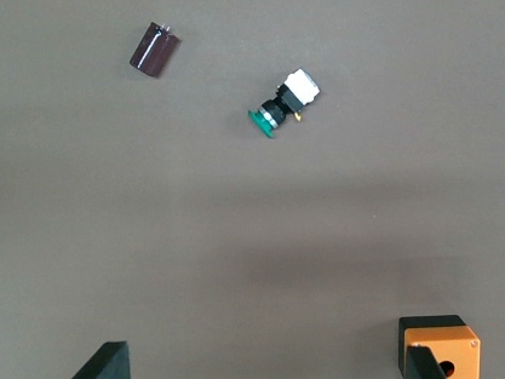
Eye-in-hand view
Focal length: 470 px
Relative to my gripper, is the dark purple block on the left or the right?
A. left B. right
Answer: A.
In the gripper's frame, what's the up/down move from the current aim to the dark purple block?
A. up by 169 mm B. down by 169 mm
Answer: A.
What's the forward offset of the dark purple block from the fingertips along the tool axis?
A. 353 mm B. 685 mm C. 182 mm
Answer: A.
